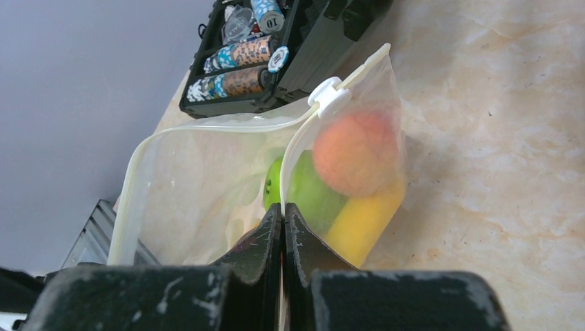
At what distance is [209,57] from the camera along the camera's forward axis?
51.6cm

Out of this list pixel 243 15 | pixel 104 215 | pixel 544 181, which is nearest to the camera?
pixel 544 181

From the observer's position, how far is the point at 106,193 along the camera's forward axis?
2.190 ft

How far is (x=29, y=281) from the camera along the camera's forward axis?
0.588ft

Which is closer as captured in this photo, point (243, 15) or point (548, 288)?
point (548, 288)

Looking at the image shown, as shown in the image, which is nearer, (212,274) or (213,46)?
(212,274)

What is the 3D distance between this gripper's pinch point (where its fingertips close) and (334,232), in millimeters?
81

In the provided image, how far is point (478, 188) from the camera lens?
280mm

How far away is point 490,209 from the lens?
0.270m

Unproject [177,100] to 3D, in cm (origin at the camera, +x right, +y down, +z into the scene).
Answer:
(-24.6, -14.3, 63.4)

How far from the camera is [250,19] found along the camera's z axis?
0.468 meters

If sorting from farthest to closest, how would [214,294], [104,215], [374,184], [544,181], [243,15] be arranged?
[104,215]
[243,15]
[544,181]
[374,184]
[214,294]

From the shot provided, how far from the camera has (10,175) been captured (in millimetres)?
535

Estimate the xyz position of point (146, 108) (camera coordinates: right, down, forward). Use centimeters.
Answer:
(-33.1, -13.3, 67.1)

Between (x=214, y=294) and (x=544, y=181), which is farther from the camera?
(x=544, y=181)

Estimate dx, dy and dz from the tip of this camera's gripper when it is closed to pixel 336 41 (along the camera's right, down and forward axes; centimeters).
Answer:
(4.2, -13.1, 11.2)

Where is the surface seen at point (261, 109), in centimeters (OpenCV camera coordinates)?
(-4.5, -8.4, 43.1)

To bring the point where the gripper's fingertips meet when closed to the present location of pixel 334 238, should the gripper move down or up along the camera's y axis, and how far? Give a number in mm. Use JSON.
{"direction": "down", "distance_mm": 32}

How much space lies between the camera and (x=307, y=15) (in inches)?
16.50

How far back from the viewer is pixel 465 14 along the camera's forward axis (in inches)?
13.70

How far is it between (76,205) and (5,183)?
0.406ft

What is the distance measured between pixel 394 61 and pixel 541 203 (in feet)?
0.739

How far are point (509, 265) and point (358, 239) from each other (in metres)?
0.140

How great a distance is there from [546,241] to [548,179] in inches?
2.09

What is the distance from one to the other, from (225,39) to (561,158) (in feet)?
1.587

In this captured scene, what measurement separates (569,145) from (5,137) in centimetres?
78.5

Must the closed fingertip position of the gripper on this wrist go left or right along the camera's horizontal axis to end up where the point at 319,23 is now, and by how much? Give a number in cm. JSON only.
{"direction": "right", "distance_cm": 2.6}
